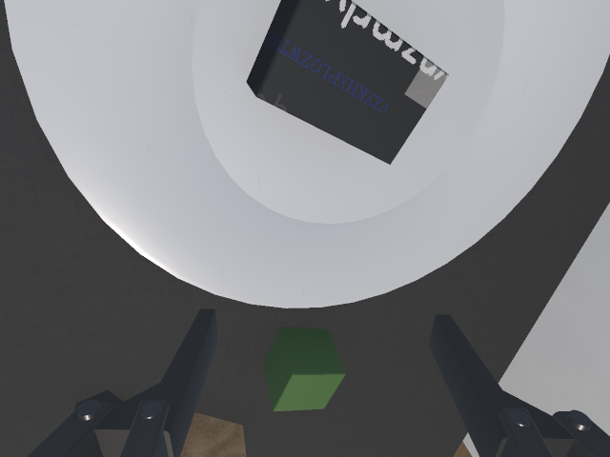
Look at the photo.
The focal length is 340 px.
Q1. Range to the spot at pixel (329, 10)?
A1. Roughly 11.1 cm from the viewpoint.

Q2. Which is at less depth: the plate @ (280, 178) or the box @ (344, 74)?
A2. The nearer one is the box.

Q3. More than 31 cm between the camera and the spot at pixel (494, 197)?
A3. no

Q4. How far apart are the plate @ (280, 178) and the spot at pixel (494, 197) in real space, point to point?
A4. Roughly 13.0 cm in a straight line.

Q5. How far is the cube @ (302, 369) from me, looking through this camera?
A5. Maybe 21.0 cm.

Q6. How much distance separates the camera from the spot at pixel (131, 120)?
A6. About 13.3 cm from the camera.

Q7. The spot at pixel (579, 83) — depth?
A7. Its depth is about 17.6 cm.

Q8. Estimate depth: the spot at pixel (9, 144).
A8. I'd say 13.6 cm.

